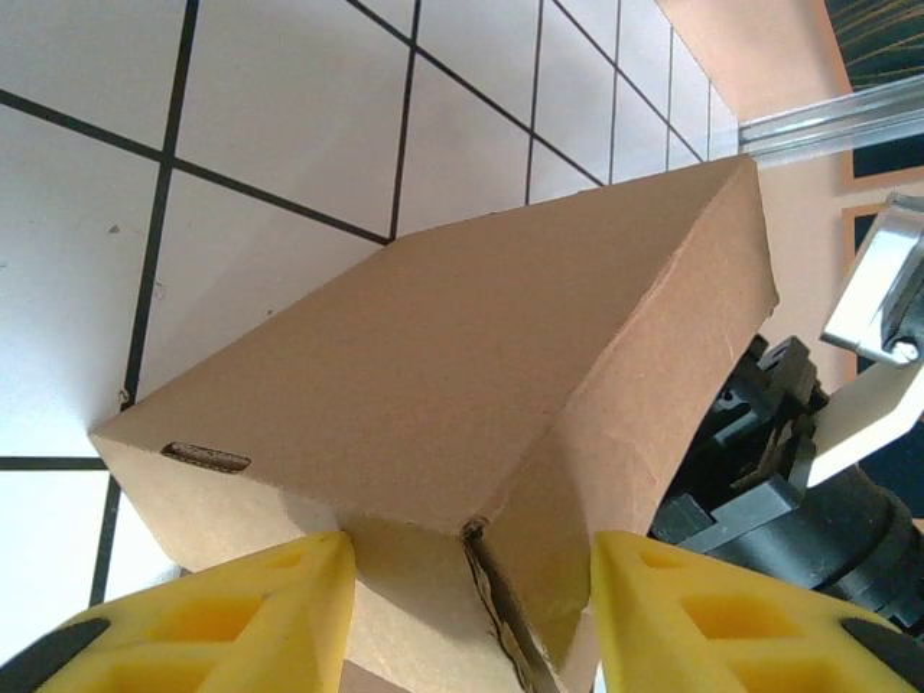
Query: The cardboard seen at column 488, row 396: how far in front of the fingers, along the direction the hand points? Round it. Use a full sentence.
Result: The cardboard lies ahead of the gripper tips, along the gripper axis, by 2 centimetres.
Query: How much should the claw move across and up or down to aim at the cardboard? Round it. Use a full sentence.
Result: Lining the jaws up with the cardboard requires a translation of 0 centimetres to the right and 2 centimetres up.
